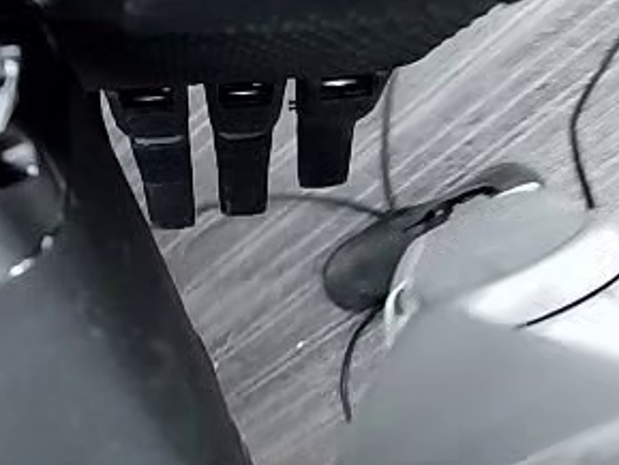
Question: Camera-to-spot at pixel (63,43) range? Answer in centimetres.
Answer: 6.7

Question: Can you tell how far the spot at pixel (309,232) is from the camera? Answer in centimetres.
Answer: 66.4

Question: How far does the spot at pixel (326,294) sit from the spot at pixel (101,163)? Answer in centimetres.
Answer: 59.7

